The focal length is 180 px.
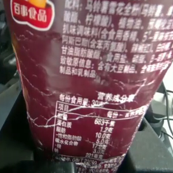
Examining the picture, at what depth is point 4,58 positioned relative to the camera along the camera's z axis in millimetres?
341

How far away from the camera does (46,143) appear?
0.07 meters

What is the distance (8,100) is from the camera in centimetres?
47.2

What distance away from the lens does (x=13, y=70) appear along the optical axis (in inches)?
13.68
